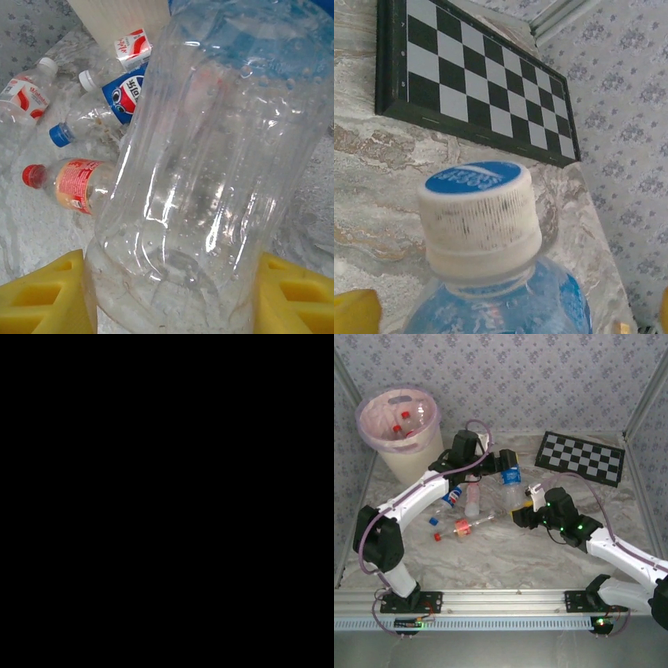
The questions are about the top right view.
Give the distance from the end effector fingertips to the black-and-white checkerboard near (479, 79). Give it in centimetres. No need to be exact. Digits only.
38
